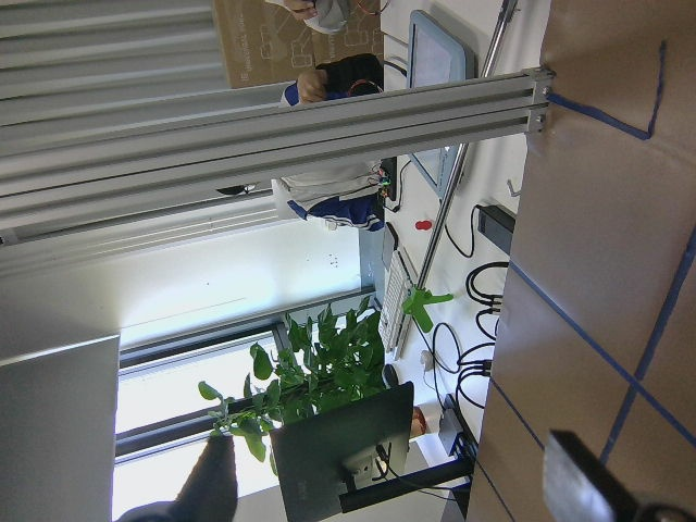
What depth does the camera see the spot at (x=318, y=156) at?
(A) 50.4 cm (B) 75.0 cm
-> (A)
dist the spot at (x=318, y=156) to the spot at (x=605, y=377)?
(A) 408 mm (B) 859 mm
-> (A)
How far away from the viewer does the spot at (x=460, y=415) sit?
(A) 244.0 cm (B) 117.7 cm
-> (B)
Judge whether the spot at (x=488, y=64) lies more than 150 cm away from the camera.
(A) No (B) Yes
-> (A)
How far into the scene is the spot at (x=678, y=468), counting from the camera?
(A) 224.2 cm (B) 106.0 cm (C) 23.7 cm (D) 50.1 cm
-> (D)
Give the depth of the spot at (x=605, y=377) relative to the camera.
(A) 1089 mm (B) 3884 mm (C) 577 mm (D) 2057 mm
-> (C)
